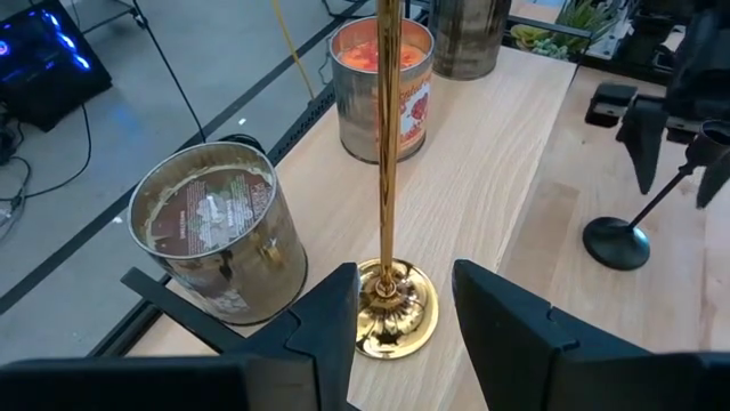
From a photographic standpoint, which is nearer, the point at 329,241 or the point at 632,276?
the point at 329,241

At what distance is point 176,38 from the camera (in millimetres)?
2407

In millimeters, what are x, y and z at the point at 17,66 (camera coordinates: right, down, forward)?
(-1691, -686, 1768)

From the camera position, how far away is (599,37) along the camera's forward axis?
22.51 inches

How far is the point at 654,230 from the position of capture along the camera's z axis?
43.3 centimetres

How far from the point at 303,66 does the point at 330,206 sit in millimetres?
2065

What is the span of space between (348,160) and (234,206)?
13.1 centimetres

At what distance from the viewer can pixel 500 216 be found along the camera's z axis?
0.904ft

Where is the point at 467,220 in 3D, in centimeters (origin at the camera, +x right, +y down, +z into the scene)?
(7.4, 0.9, 27.5)

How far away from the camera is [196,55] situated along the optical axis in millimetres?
2270

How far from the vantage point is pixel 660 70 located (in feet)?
1.915

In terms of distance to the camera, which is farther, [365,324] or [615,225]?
[615,225]

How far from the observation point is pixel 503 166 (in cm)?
30.4

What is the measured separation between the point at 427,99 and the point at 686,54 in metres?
0.260

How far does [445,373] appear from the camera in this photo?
0.691ft

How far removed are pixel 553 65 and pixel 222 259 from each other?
38.1cm

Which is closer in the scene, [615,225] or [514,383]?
[514,383]

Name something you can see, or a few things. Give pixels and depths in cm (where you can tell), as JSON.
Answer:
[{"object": "grey-filled jar", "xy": [217, 233], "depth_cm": 19.5}, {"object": "gold candle stick holder", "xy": [386, 148]}]
